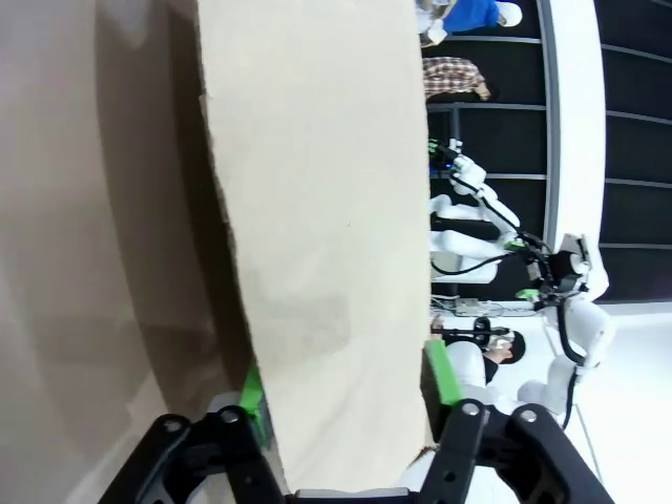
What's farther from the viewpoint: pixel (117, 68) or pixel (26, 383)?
Pixel (117, 68).
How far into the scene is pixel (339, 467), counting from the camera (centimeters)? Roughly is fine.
Roughly 17 cm.
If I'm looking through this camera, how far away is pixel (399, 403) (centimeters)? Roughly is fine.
About 21 cm from the camera.
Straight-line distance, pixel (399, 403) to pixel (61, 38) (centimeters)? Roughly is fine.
Around 24 cm.
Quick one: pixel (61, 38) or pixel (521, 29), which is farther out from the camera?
It's pixel (521, 29).
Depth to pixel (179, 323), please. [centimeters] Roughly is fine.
About 15 cm from the camera.
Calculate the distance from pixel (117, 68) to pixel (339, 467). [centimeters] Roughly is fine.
Approximately 20 cm.
